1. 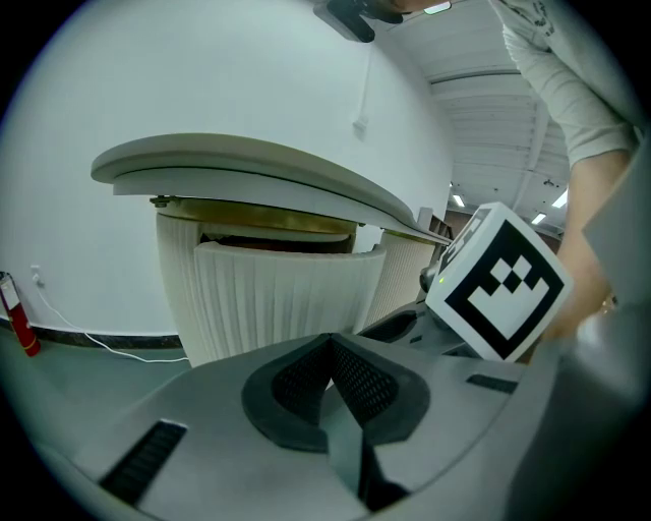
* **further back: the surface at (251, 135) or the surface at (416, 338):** the surface at (251, 135)
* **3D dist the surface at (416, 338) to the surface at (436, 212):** 2126 millimetres
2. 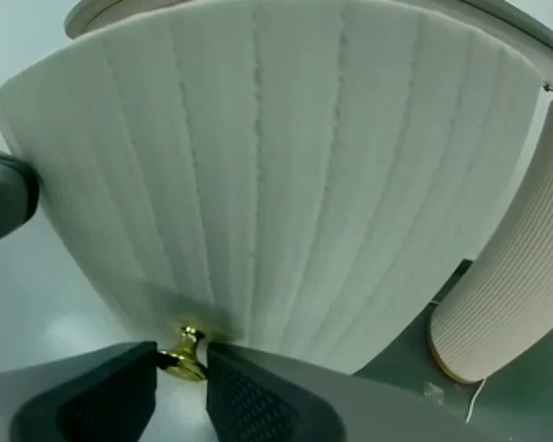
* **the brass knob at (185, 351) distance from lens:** 94 millimetres
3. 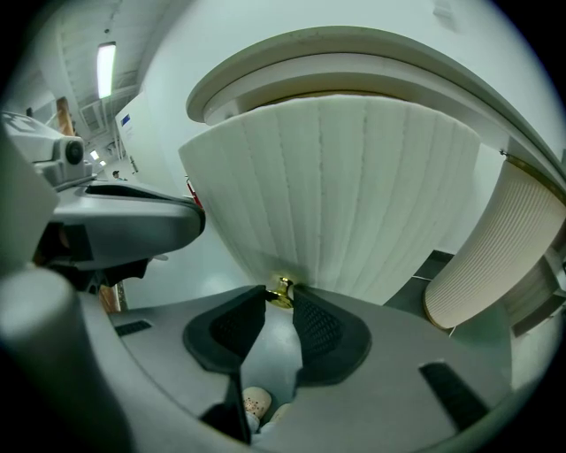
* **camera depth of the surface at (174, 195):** 2104 millimetres
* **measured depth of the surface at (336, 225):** 73 millimetres
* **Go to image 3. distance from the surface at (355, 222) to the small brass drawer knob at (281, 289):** 79 millimetres
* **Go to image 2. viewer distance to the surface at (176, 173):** 62 millimetres
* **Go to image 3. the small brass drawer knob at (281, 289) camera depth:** 105 millimetres
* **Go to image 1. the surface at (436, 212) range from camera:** 1641 millimetres
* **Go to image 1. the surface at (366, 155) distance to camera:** 809 millimetres
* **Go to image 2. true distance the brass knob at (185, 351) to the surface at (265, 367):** 40 millimetres
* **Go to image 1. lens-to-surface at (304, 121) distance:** 565 millimetres
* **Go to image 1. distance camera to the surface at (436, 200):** 1557 millimetres
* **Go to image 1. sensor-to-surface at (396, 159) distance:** 957 millimetres
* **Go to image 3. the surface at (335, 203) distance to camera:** 64 millimetres
